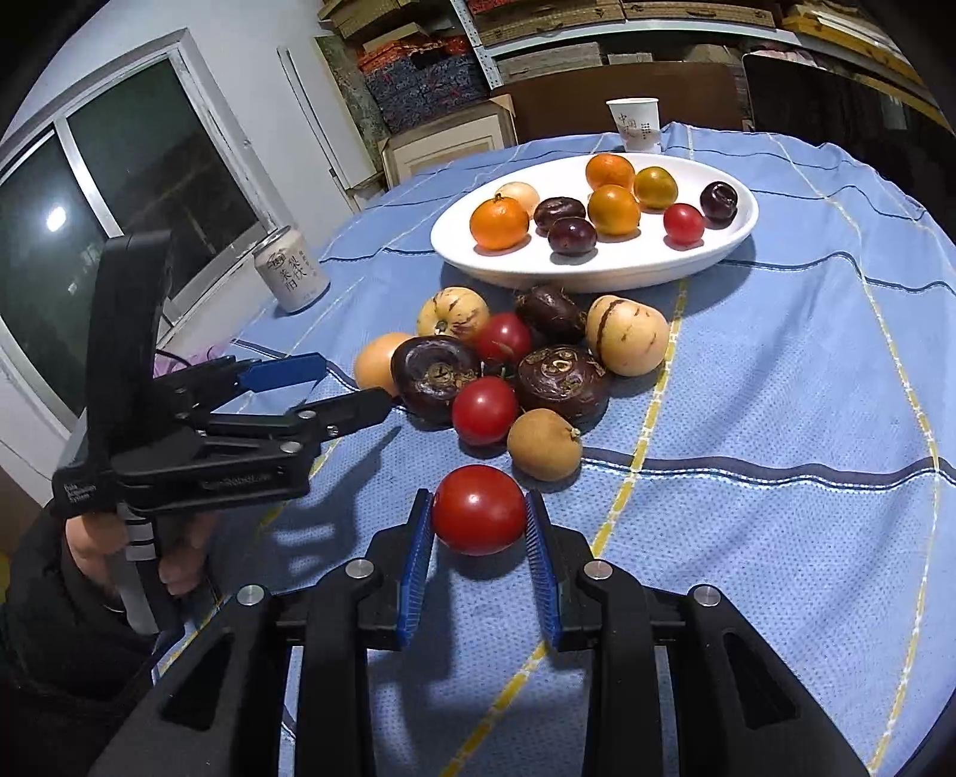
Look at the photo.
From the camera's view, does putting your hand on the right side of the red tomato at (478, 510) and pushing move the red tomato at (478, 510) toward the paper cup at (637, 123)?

no

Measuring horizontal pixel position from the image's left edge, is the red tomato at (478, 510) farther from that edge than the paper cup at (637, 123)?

no

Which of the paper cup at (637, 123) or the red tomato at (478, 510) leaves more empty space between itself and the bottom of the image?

the paper cup

